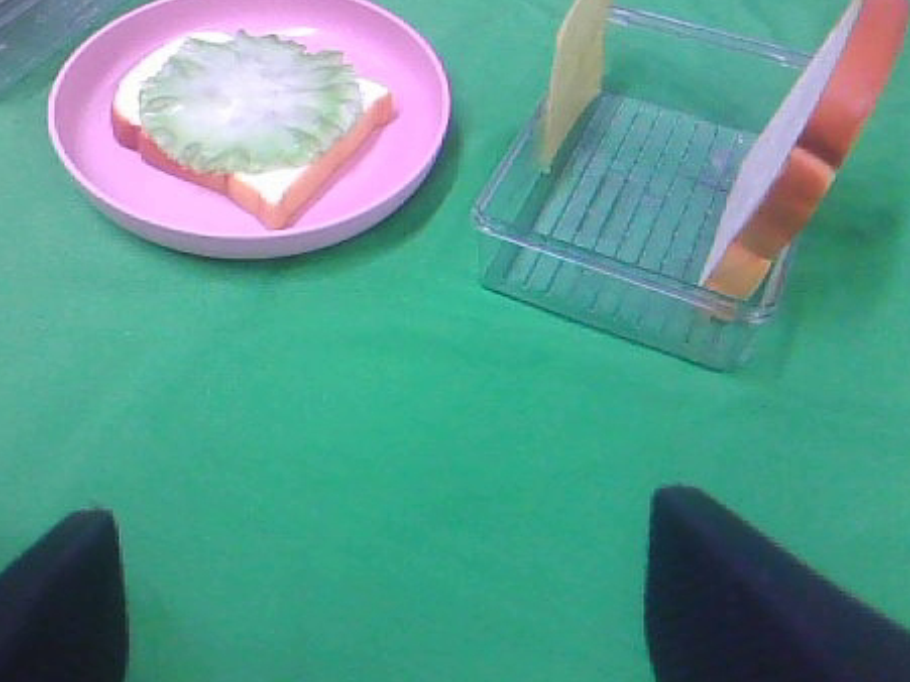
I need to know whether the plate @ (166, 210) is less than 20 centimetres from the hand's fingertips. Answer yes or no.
no
